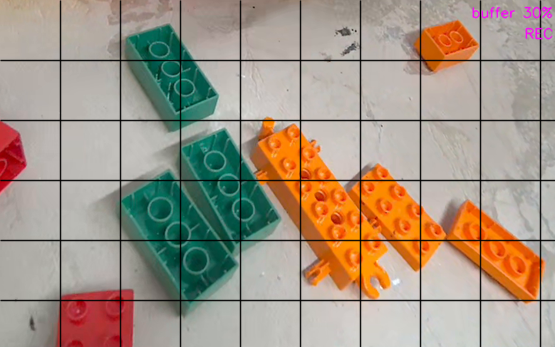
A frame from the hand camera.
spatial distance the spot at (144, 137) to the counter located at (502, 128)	29.3 cm
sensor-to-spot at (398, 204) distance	32.2 cm
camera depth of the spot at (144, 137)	30.5 cm
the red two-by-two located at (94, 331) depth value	23.4 cm
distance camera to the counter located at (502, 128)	40.1 cm
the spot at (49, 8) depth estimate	33.0 cm
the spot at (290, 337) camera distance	27.5 cm
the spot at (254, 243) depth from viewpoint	28.0 cm
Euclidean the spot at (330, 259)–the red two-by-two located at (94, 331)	12.7 cm
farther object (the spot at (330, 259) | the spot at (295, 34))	The spot at (295, 34)
